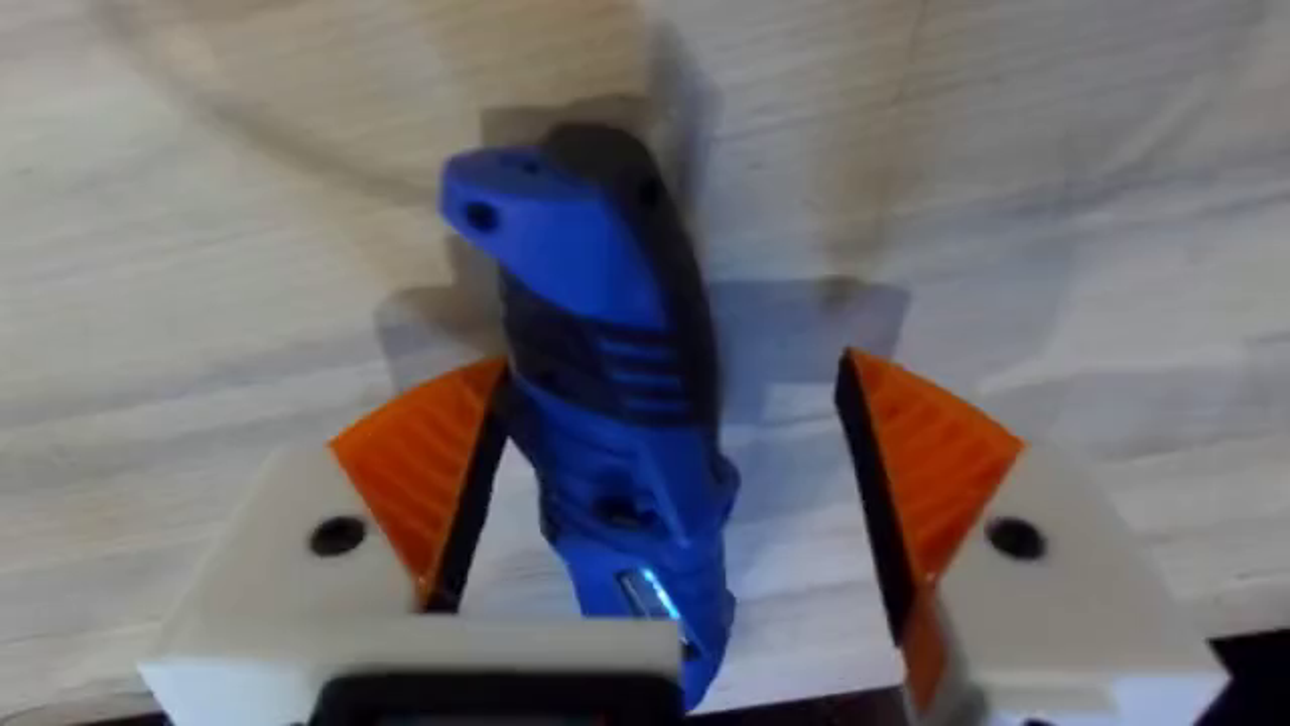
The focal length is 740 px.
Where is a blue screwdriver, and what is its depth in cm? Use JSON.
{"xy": [595, 303], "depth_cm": 16.4}
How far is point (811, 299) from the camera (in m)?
0.209
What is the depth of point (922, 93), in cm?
17.7
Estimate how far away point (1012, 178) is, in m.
0.192
